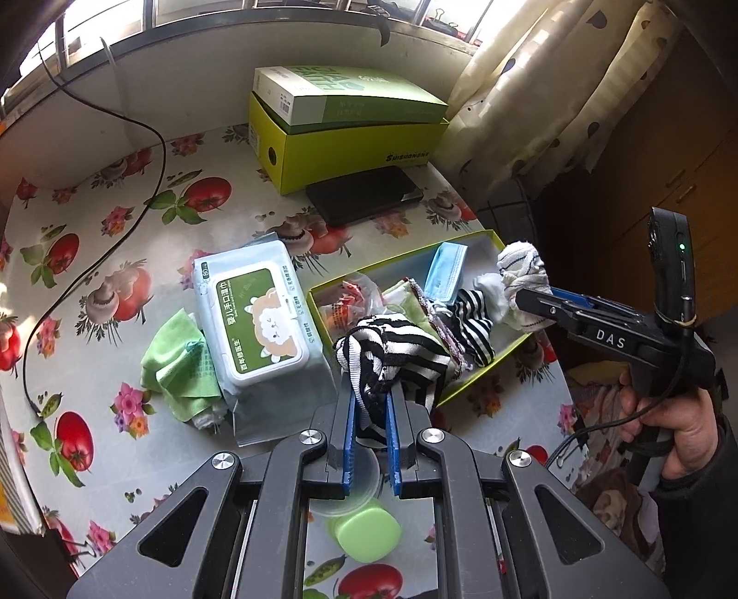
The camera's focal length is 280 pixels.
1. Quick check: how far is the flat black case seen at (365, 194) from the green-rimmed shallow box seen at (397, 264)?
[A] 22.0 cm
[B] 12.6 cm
[B]
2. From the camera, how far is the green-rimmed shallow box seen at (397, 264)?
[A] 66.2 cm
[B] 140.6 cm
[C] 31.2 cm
[C]
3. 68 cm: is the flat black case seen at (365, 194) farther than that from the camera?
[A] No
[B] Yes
[A]
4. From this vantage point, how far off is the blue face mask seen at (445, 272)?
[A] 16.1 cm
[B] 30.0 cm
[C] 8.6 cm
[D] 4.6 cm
[B]
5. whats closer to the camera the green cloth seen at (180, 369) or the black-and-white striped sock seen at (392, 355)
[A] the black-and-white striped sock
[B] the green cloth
[A]
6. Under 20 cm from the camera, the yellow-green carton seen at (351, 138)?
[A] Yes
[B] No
[B]
